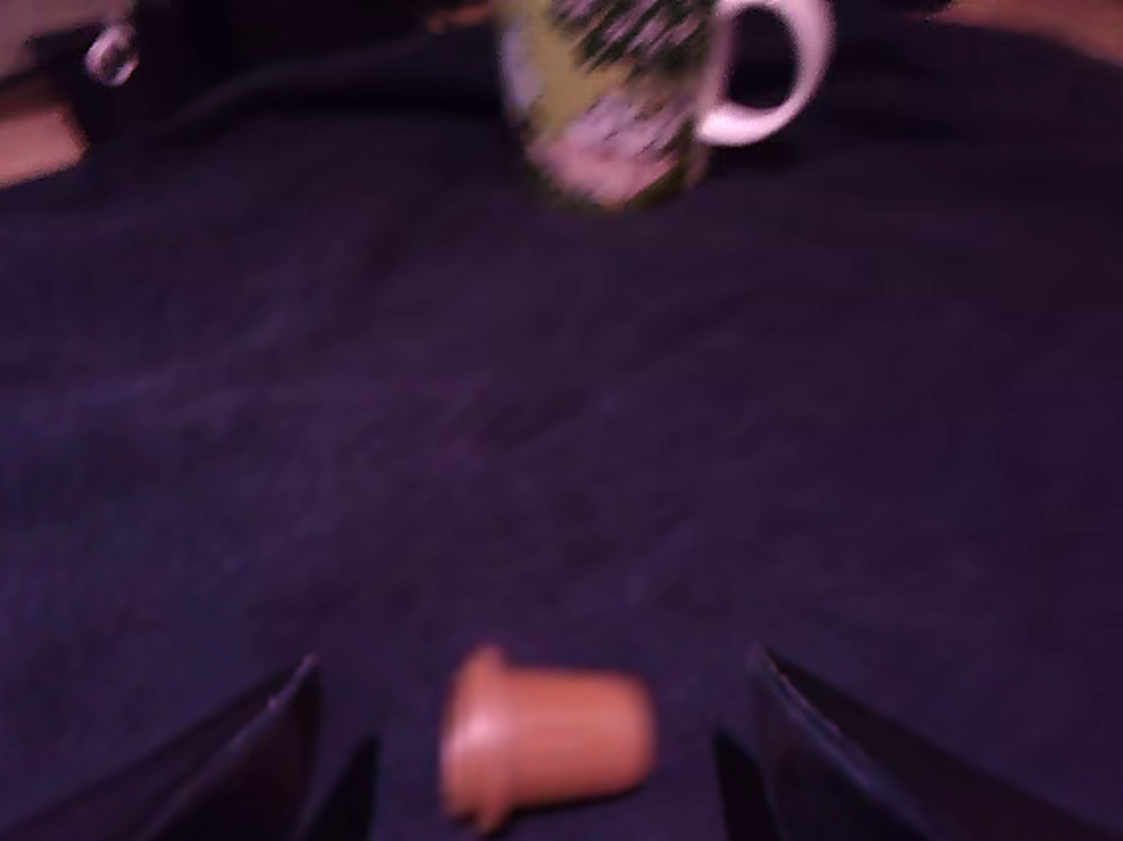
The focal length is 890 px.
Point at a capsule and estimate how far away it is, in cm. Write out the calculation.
Location: (548, 740)
Edges: (442, 731), (647, 775)
Span in pixels = √((647 − 442)² + (775 − 731)²) = 210 px
Physical span ≈ 3.8 cm
Depth = focal length × physical span / span in pixels = 890 × 3.8 / 210 = 16.1 cm
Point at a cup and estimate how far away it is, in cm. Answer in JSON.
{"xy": [618, 102], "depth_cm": 28.6}
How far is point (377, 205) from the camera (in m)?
0.318
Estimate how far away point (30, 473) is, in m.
0.232
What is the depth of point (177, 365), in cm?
26.2
